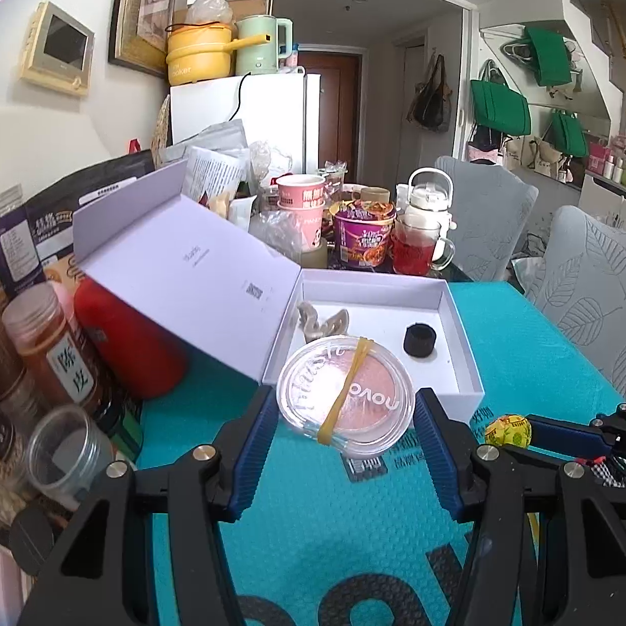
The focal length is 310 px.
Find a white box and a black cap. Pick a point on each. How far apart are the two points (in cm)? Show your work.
White box: pixel (459, 374), depth ≈ 34.9 cm
Black cap: pixel (420, 341), depth ≈ 37.9 cm
Difference across the image ≈ 5.8 cm
Depth difference = 37.9 - 34.9 = 3.0 cm
Distance = sqrt(difference across the image^2 + depth difference^2) = sqrt(5.8^2 + 3.0^2) = 6.5 cm
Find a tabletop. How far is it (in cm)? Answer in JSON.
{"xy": [536, 374], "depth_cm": 36.5}
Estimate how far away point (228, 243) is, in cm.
38.1
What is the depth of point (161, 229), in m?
0.318
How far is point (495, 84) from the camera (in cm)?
135.7
